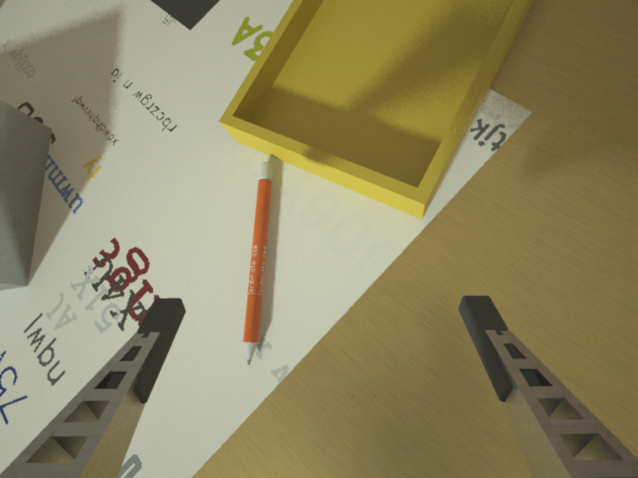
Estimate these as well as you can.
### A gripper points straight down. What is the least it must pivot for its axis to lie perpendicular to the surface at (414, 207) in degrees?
90

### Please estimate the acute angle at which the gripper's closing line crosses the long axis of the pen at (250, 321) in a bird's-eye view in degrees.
87

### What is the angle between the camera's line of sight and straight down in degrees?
20

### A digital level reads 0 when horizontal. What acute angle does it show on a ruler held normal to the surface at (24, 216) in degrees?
0

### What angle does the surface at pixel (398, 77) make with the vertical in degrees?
90

